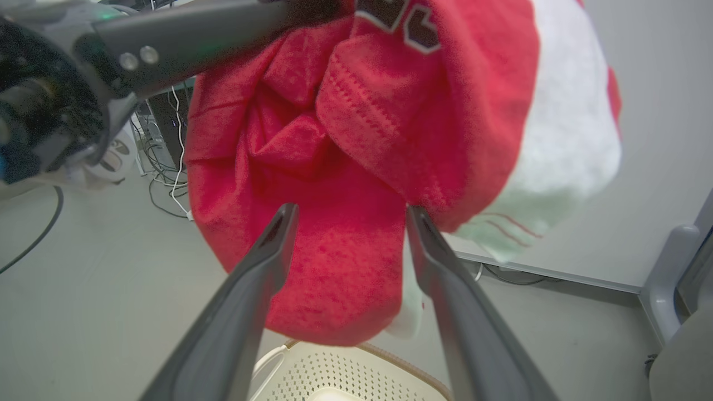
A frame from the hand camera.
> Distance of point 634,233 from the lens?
About 493 mm
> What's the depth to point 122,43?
About 71 mm
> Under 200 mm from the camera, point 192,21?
Yep
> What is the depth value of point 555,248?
About 574 mm
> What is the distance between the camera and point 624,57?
About 389 mm
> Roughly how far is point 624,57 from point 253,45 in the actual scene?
About 556 mm
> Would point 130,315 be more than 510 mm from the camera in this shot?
Yep
